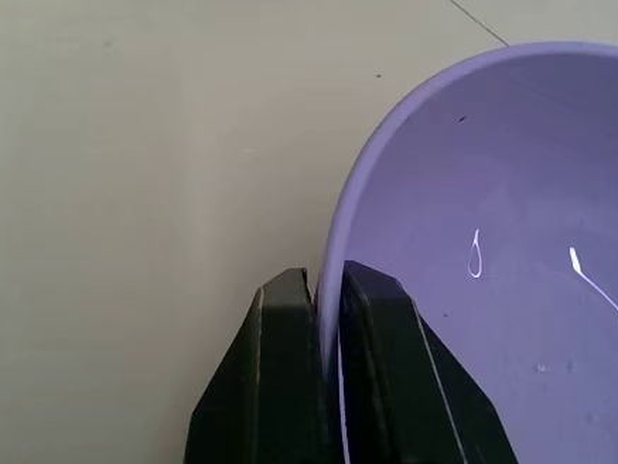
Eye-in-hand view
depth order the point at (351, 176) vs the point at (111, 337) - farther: point at (111, 337)
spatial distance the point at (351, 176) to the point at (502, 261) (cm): 7
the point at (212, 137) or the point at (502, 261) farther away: point at (212, 137)
